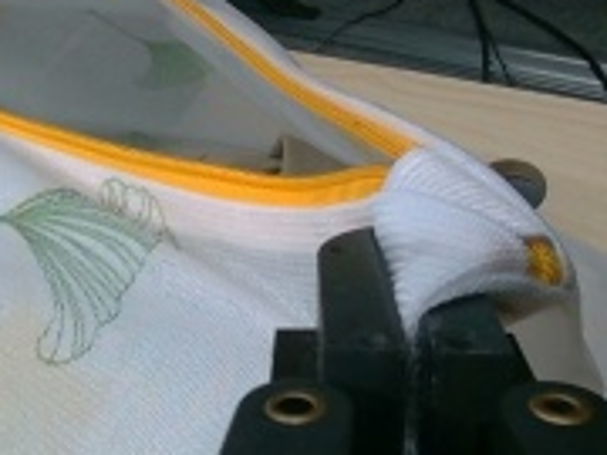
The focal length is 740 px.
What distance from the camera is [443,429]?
0.08 meters

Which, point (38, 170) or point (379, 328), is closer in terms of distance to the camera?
point (379, 328)

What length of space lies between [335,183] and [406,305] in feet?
0.18

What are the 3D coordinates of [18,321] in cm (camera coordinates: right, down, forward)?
(-6.6, 2.2, 17.1)

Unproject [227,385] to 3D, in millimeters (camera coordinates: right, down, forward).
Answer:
(-15, 31, 144)

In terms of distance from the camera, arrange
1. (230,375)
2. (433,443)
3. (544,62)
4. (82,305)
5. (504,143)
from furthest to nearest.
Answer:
(544,62)
(504,143)
(82,305)
(230,375)
(433,443)

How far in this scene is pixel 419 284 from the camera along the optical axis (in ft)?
0.31

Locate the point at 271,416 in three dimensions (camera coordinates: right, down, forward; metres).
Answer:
(-0.003, 0.018, 0.069)

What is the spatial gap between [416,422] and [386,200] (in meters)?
0.05

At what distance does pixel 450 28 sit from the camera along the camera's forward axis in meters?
1.52

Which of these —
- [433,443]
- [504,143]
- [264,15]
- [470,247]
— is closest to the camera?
[433,443]

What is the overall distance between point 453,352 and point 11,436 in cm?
12.2

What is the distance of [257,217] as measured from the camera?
151 millimetres

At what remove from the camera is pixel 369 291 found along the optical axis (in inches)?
3.50

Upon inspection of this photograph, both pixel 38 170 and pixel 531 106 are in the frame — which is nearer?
pixel 38 170

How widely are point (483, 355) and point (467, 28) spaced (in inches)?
59.75

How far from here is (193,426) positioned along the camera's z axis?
0.471 feet

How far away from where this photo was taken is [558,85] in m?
1.34

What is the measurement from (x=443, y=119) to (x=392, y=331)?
1.501 feet

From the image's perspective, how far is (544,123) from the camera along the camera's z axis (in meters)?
0.49

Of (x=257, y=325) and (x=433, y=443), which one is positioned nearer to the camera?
(x=433, y=443)

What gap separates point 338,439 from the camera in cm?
6.5

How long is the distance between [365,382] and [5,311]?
123 mm
